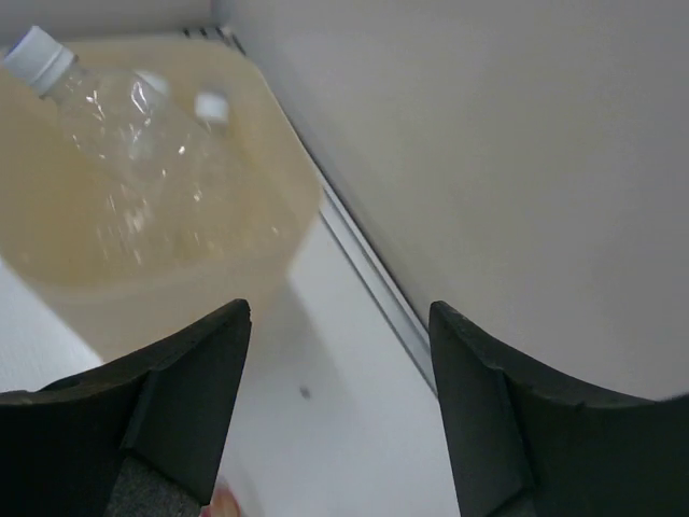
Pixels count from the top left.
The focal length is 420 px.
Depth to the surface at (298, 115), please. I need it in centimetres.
67.4 cm
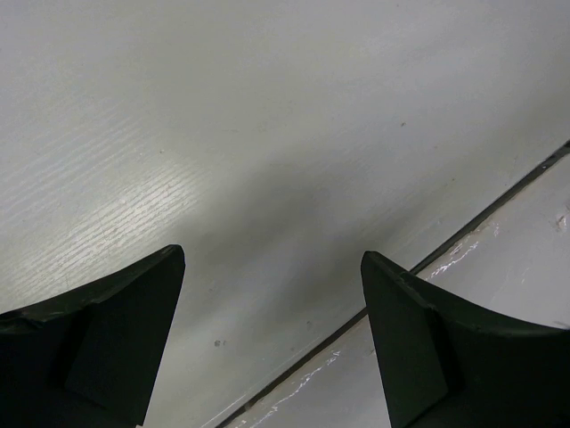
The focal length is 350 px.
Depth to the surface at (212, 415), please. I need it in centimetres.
22.8 cm
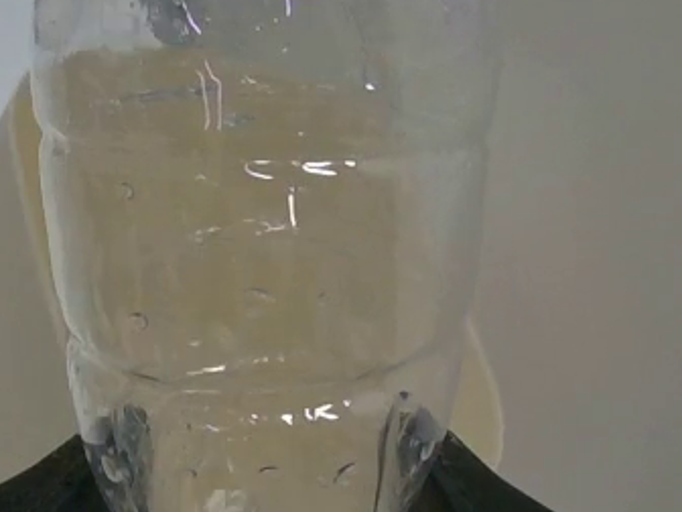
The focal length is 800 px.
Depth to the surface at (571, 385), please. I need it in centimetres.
53.5 cm
